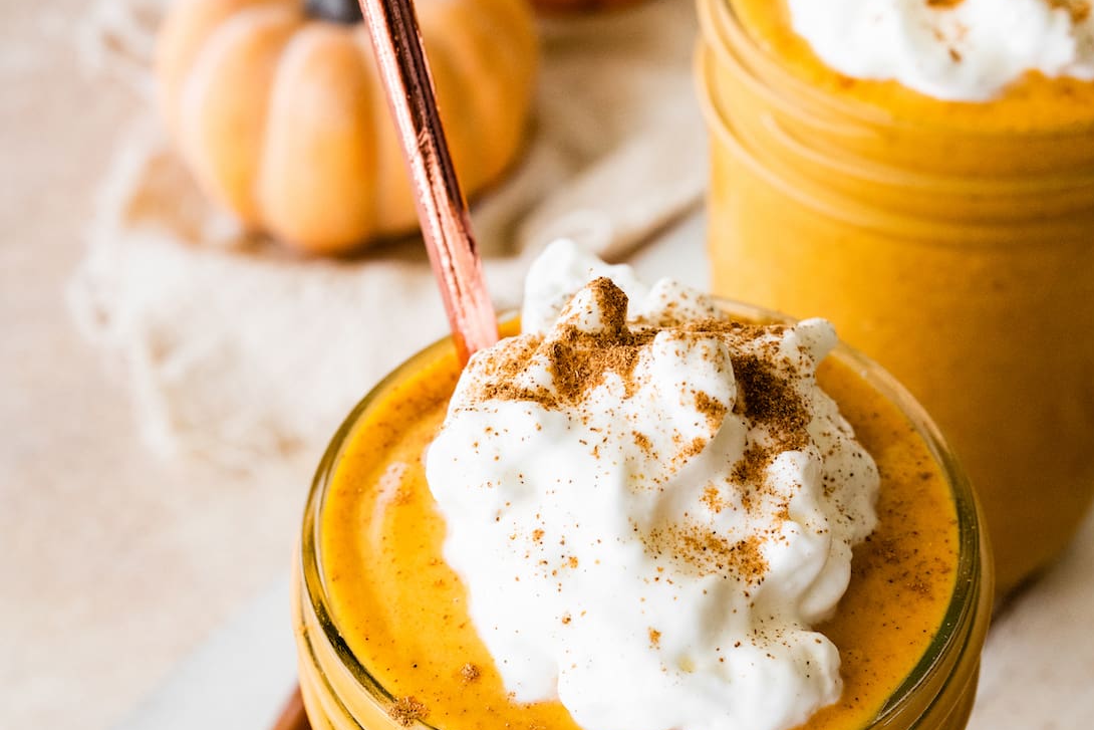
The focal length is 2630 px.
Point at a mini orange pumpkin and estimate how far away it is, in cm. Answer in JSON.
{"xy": [324, 84], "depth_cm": 55.8}
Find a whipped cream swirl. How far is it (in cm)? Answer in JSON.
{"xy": [654, 506], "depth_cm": 30.5}
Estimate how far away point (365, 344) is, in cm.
55.2
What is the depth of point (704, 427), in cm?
30.5
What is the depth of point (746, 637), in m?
0.30
